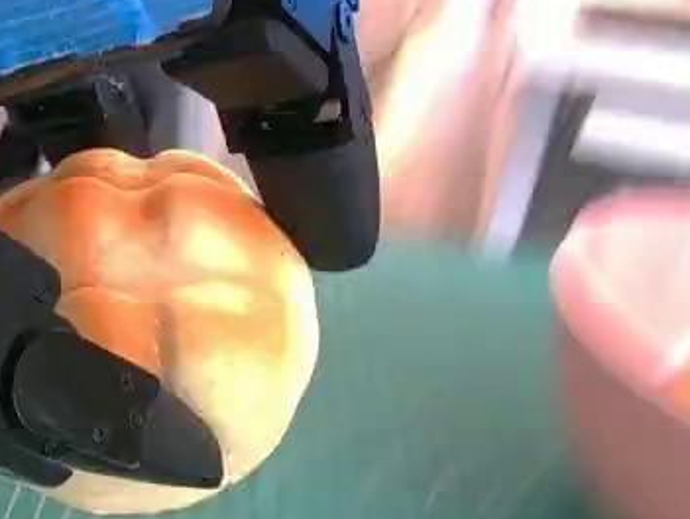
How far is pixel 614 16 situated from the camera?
1000 millimetres

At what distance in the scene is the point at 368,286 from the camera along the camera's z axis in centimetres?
44.9

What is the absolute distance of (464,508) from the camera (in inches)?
11.77

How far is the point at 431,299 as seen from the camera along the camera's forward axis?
44.7 cm

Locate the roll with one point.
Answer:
(177, 301)

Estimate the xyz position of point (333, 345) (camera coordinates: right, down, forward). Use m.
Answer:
(-0.007, 0.042, 0.385)

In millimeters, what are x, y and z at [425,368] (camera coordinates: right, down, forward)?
(38, 52, 381)

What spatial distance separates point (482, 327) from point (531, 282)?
0.08 metres

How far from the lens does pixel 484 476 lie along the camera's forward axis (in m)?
0.32

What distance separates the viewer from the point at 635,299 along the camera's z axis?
0.33 metres

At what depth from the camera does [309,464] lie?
0.30m

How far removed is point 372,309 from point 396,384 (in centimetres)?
6.8

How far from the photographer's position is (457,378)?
0.38 metres

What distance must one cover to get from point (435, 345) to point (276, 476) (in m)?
0.14
